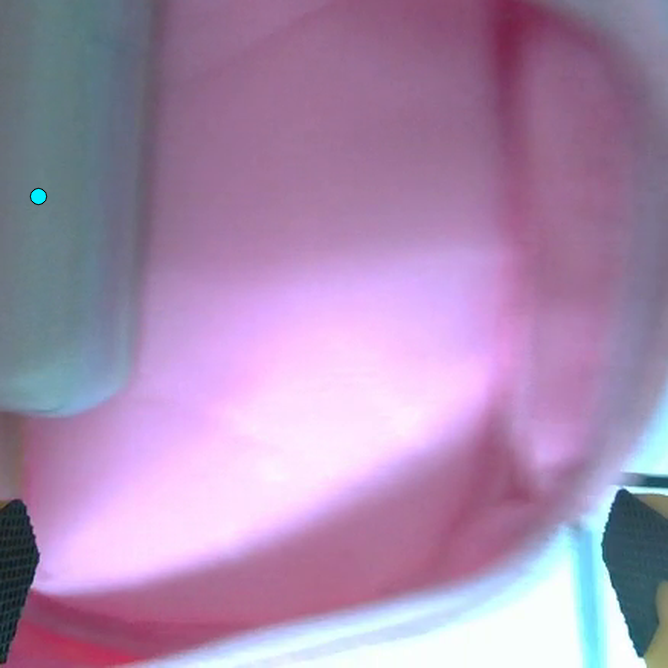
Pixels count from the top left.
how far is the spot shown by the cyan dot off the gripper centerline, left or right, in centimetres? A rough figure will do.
Looks like 8 cm left.
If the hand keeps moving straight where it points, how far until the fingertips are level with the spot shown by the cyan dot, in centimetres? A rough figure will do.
Approximately 11 cm.
